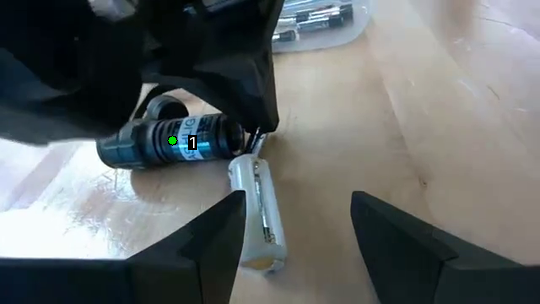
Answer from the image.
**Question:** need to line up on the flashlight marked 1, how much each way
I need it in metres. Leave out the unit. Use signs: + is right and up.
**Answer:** (-0.065, 0.011)

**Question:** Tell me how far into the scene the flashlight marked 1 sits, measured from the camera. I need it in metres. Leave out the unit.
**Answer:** 0.151

